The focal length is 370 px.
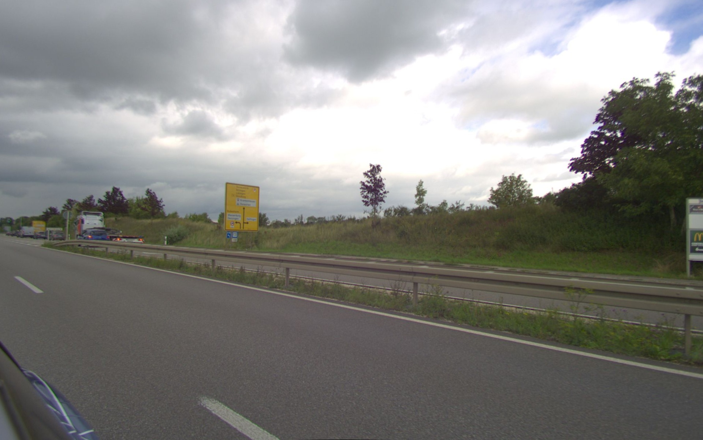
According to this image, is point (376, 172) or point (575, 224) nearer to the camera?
point (575, 224)

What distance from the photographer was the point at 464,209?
33006 mm

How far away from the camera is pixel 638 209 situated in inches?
719

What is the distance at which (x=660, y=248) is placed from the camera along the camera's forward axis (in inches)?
723

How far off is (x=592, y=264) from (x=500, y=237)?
563 cm

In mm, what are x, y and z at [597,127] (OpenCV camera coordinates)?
(14929, -5292, 21690)

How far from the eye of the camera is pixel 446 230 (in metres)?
27.7

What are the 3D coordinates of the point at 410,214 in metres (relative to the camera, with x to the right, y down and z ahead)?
(6.26, -0.39, 35.37)

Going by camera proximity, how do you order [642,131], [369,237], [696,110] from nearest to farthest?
[696,110]
[642,131]
[369,237]

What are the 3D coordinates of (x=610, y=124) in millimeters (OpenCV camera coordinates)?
(14148, -4887, 19559)

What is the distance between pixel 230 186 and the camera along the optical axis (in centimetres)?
3366

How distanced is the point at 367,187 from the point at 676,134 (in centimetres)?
2001

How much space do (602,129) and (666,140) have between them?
5249 millimetres

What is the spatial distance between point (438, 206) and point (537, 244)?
13.6 metres

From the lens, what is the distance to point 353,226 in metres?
35.1

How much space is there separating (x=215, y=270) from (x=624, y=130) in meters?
24.4

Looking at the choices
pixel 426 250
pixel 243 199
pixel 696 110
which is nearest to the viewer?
pixel 696 110

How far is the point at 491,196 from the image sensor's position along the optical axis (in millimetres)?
32523

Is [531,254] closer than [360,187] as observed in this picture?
Yes

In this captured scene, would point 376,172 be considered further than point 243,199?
No

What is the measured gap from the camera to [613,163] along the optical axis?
76.5ft

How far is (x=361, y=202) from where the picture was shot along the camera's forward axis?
32.3 meters

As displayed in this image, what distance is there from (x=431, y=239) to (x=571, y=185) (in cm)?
969
